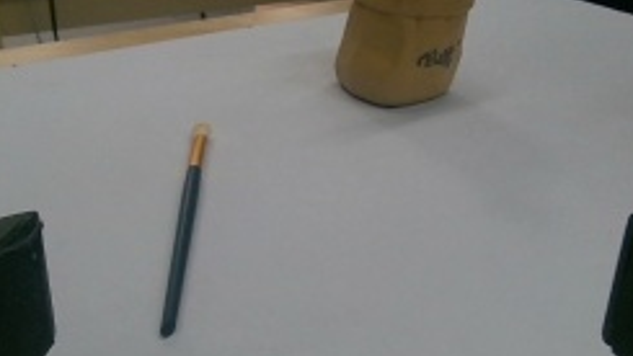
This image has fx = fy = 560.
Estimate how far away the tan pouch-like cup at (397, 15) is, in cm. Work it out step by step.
True size ≈ 7.3 cm
Edges: (353, 3), (462, 33)
Size in the image = sqrt((462 - 353)^2 + (33 - 3)^2) = 113 px
Distance from the camera = focal length * true size / size in the image = 560 * 7.3 / 113 = 36.2 cm
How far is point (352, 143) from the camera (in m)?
0.33
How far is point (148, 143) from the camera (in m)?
0.32
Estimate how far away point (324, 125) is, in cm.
34.6
